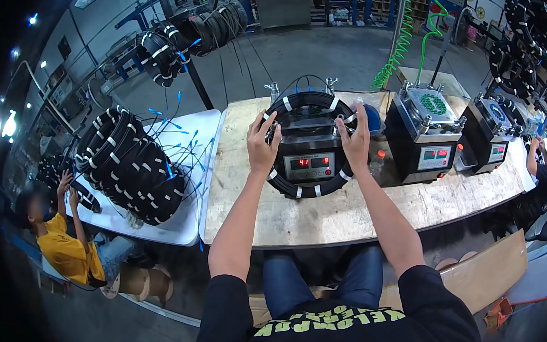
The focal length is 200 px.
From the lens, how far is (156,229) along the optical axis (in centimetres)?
76.2

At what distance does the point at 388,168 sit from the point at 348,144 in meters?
0.343

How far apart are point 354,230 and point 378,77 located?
77.1 cm

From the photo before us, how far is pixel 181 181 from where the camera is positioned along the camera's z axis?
814 mm

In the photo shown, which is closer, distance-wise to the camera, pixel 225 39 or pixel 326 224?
pixel 326 224

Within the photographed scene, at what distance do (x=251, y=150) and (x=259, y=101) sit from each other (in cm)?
58.8

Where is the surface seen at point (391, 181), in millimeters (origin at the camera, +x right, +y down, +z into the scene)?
(449, 42, 652)

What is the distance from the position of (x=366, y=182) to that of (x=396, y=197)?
303mm

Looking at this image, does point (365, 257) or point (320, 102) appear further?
point (365, 257)

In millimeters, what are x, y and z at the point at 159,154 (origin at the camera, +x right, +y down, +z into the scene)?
(-454, -60, 684)

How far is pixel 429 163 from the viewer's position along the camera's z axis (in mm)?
517

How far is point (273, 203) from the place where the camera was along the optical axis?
0.703 m

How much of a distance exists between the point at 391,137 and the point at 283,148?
1.486 feet

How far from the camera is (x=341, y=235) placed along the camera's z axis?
603 mm

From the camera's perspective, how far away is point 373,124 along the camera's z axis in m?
0.708

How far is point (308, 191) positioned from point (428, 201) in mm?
488

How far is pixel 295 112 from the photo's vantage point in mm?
528

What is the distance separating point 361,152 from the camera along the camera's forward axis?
458mm

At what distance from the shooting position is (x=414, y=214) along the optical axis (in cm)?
56.6

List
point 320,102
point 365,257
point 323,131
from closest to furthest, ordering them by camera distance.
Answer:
point 320,102, point 323,131, point 365,257

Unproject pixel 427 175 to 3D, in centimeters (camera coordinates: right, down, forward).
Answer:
(59.8, 2.4, 59.5)

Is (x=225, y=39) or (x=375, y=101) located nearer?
(x=375, y=101)

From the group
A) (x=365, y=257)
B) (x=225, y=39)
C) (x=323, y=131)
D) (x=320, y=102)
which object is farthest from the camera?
(x=225, y=39)
